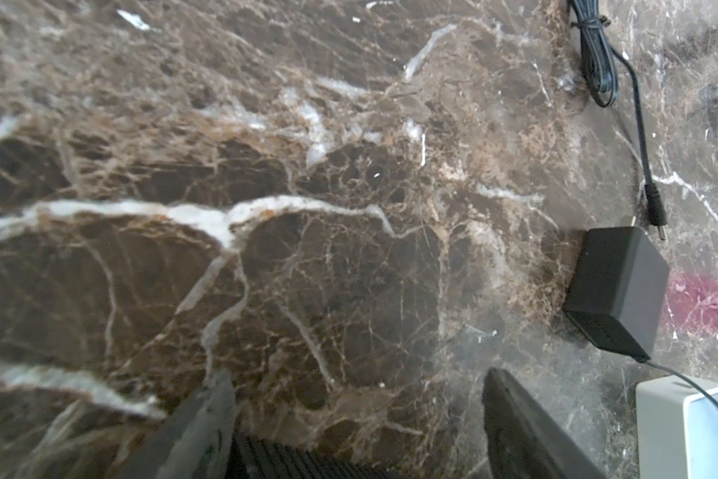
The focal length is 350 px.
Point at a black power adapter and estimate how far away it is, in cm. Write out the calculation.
Position in the image: (616, 296)
Endpoints: (603, 349), (631, 226)
Size in pixels = sqrt((631 - 603)^2 + (349 - 226)^2) = 126 px
Actual size ≈ 5.9 cm
Distance = focal length * actual size / size in pixels = 350 * 5.9 / 126 = 16.4 cm
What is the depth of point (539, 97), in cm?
18.7
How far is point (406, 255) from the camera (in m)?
0.13
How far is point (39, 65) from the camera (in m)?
0.09
